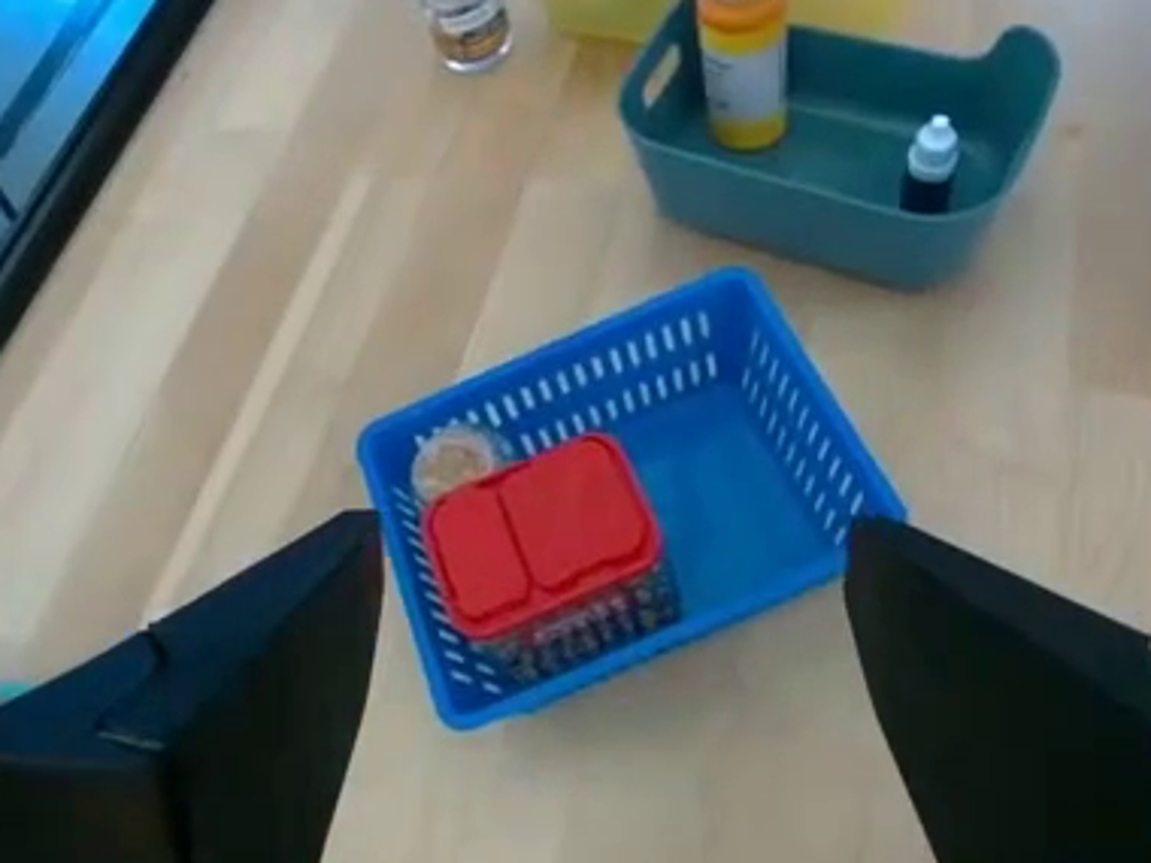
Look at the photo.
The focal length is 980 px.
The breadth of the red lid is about 0.063m.
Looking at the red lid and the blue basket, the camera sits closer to the red lid.
